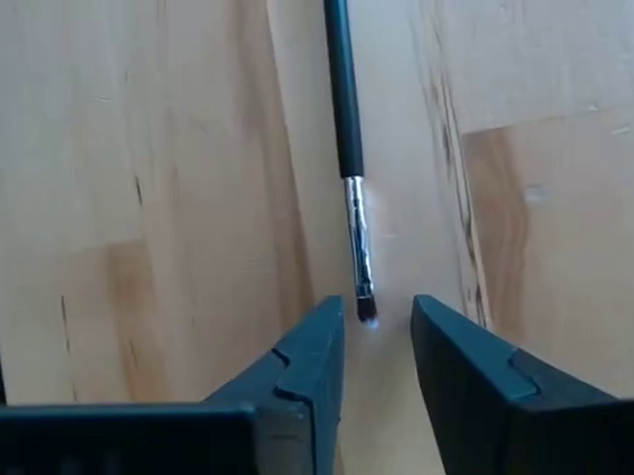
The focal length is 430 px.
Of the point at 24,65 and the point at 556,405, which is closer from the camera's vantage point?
the point at 556,405

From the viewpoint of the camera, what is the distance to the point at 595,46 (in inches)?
3.64

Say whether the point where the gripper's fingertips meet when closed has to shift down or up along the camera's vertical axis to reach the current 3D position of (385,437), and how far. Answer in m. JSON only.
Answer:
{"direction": "down", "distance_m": 0.028}

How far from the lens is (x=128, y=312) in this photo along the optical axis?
110 millimetres

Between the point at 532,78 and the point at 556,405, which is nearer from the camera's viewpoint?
the point at 556,405

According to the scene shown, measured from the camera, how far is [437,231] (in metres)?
0.098

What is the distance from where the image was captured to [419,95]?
0.099 m

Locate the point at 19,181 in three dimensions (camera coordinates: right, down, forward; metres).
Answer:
(-0.077, -0.014, 0.114)

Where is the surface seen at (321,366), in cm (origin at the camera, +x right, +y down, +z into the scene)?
(0.1, 2.1, 6.8)

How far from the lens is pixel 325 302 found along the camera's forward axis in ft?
0.325

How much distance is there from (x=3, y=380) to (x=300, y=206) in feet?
0.296

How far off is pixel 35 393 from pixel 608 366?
0.460 ft

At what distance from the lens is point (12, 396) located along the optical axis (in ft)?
0.376

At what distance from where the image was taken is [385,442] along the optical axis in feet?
0.326

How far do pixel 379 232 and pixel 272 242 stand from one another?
0.084 feet

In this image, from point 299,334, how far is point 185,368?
4.1 centimetres

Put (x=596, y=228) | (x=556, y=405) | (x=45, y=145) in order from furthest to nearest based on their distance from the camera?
(x=45, y=145), (x=596, y=228), (x=556, y=405)

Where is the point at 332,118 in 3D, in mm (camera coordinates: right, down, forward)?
(4, -28, 102)

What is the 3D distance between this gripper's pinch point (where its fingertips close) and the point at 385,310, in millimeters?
9

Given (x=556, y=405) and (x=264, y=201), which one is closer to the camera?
(x=556, y=405)

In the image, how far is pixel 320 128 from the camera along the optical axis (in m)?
0.102

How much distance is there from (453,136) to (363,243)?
3.2 cm

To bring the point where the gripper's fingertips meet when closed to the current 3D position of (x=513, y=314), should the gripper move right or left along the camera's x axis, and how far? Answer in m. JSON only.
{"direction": "right", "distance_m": 0.028}

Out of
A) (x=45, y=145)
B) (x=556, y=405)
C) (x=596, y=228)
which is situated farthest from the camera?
(x=45, y=145)

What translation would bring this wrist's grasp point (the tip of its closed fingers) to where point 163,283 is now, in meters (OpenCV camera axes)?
(-0.055, -0.008, 0.000)

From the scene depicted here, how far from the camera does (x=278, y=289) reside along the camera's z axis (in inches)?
4.08
